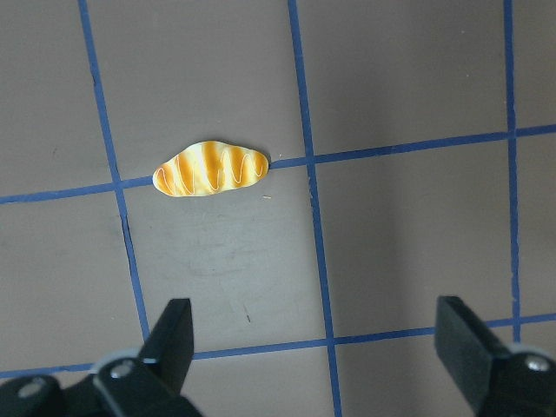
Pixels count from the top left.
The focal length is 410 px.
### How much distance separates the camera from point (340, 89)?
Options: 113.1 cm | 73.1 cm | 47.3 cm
47.3 cm

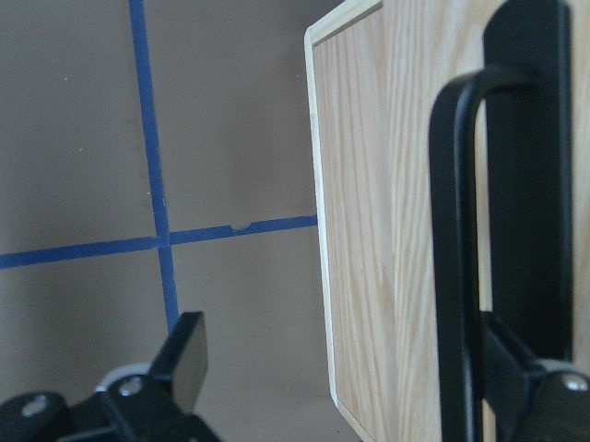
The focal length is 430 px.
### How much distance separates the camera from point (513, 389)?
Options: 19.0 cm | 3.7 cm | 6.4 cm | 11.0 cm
11.0 cm

